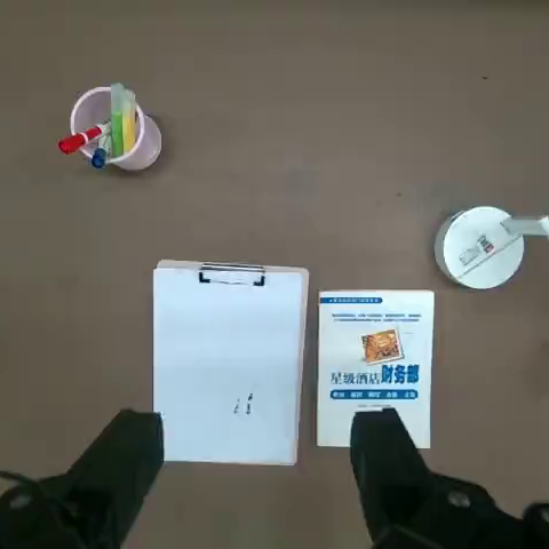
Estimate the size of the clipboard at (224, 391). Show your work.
Physical size ≈ 30.6 cm
Opposite edges: (221, 461), (231, 264)
Size in pixels = √((231 - 221)² + (461 - 264)²) = 197 px
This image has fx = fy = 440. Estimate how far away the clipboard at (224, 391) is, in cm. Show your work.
Depth = focal length · physical size / size in pixels = 440 · 30.6 / 197 = 68.3 cm
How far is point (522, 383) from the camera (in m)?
0.685
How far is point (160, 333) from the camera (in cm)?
65.8
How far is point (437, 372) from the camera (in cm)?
67.9
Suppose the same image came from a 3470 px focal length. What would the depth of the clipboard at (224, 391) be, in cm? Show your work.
Depth = focal length · physical size / size in pixels = 3470 · 30.6 / 197 = 539.0 cm
